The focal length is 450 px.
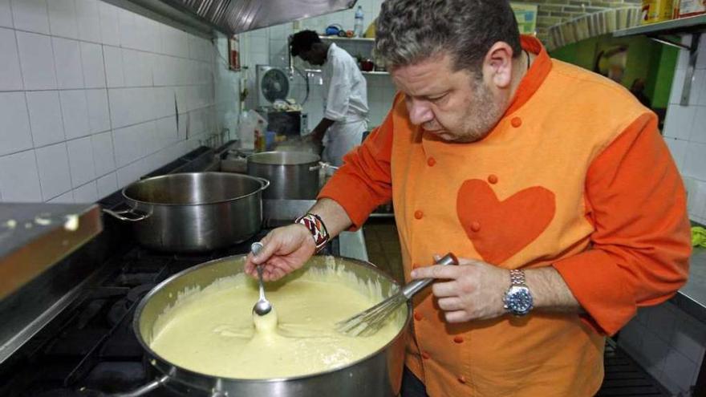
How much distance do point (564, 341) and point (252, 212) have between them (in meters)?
0.89

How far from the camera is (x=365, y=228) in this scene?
4.64 meters

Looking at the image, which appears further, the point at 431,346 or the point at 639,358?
the point at 639,358

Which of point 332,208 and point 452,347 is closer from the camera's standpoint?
point 452,347

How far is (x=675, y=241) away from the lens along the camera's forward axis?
0.78 metres

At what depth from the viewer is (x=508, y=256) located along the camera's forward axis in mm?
887

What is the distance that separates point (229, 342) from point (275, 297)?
22cm

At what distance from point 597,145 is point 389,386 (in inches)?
21.5

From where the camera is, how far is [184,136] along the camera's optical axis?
7.53 feet

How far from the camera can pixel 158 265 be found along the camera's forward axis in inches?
50.1

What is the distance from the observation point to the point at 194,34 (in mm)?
2543

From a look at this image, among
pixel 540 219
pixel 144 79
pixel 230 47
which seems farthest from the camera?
pixel 230 47

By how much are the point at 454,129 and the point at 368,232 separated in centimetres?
372

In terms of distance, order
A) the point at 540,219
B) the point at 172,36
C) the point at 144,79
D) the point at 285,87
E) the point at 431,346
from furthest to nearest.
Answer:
the point at 285,87 > the point at 172,36 > the point at 144,79 > the point at 431,346 > the point at 540,219

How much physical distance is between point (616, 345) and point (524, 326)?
1758 millimetres

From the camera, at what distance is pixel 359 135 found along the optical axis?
3.84 m

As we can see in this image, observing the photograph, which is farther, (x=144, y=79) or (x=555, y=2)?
(x=555, y=2)

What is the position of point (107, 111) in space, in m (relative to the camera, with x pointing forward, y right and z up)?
(1.46, -0.80, 0.28)

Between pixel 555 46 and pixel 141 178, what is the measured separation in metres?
4.55

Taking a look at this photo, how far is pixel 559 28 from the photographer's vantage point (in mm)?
4699

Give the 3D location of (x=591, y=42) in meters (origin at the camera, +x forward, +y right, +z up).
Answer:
(4.88, 2.59, 1.70)

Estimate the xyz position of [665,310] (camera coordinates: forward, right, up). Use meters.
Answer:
(2.00, 1.39, -0.50)

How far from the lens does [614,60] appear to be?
4.84 meters
